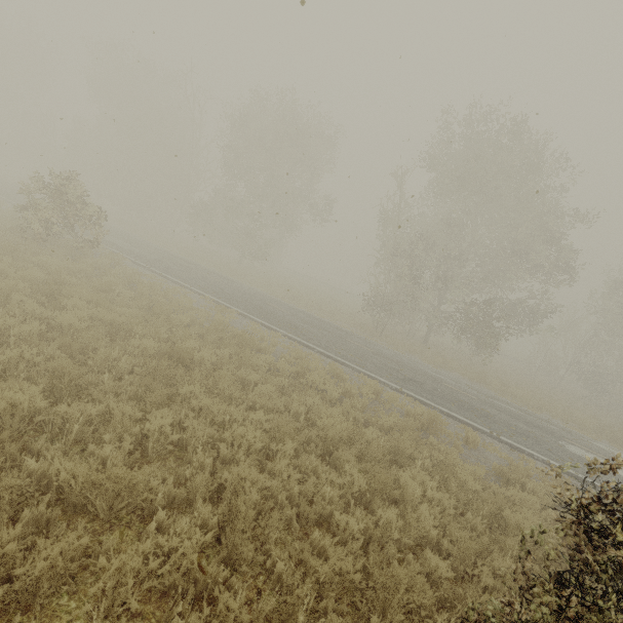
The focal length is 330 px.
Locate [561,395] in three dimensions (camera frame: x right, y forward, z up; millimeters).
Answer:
(20424, 26604, -6880)

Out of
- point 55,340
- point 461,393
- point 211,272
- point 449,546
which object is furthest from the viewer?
point 211,272

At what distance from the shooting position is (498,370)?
25328 millimetres

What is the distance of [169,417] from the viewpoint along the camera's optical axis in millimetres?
5539

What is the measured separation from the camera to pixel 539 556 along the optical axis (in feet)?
17.7

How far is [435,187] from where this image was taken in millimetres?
23746

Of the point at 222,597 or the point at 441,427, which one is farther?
the point at 441,427

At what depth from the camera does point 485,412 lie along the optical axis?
1298 centimetres

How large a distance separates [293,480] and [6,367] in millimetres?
5093

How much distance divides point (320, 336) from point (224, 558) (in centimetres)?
1172

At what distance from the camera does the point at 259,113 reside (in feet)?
96.7

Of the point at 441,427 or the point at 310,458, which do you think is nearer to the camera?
the point at 310,458

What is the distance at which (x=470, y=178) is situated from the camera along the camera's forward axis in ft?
64.0

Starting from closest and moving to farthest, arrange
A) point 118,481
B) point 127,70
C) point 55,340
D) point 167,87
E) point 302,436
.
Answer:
point 118,481 < point 302,436 < point 55,340 < point 127,70 < point 167,87

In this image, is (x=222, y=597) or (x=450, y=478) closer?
(x=222, y=597)

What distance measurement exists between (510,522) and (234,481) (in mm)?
5120

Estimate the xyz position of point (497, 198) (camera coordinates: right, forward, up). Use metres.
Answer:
(12.45, 21.92, 7.55)

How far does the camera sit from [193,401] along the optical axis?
5873mm

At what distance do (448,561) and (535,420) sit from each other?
12.9 m

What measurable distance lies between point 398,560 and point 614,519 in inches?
132

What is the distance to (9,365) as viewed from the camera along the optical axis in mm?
5475

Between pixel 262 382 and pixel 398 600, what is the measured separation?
5785 mm
